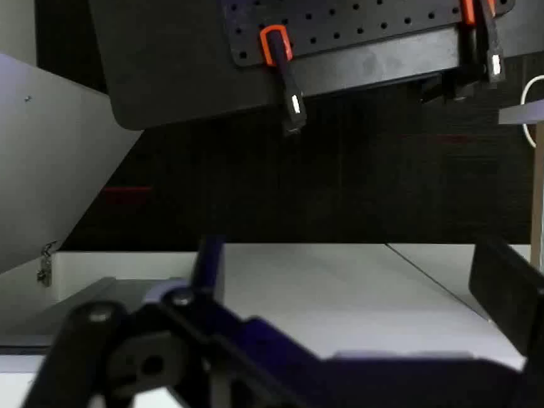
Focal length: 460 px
<question>Is the surface at x=47, y=12 nearer the camera than the surface at x=375, y=378 is? Write 1 for yes and 0 for no.</question>
<answer>0</answer>
<question>Is distance camera to the surface at x=540, y=82 smaller than 1.6 feet? Write 1 for yes and 0 for no.</question>
<answer>0</answer>
<question>Estimate how far from the lens the surface at x=266, y=207 is. [feet] Reply in plain English.</question>
<answer>The surface at x=266, y=207 sits about 4.2 feet away.</answer>
<question>How far back from the lens is the surface at x=315, y=195? [feet] Reply in plain English.</question>
<answer>Depth: 4.1 feet.</answer>
<question>How far are the surface at x=315, y=195 and the surface at x=47, y=12 from each other? [feet] Reply in plain English.</question>
<answer>roughly 3.0 feet</answer>
<question>Where along the depth axis is the surface at x=526, y=295, counting from the camera? [feet] Reply in plain English.</question>
<answer>Maybe 0.4 feet.</answer>
<question>Distance of the surface at x=430, y=169 from the lens? [feet] Reply in plain English.</question>
<answer>Looks like 4.1 feet.</answer>
<question>What is the true 3D distance from the surface at x=540, y=82 to the surface at x=430, y=169? [feet] Reply in plain English.</question>
<answer>Close to 1.2 feet.</answer>
